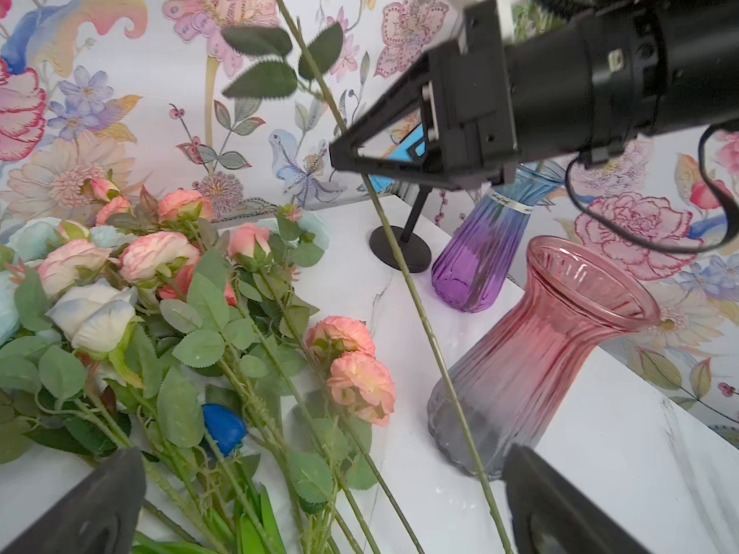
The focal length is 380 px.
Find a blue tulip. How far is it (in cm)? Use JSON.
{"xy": [227, 427], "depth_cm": 31.4}
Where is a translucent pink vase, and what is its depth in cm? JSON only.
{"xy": [585, 302], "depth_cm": 26.0}
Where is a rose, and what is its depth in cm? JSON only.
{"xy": [159, 248], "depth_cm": 35.8}
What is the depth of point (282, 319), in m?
0.419
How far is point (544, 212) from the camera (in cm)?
70.4
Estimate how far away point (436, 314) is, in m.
0.566
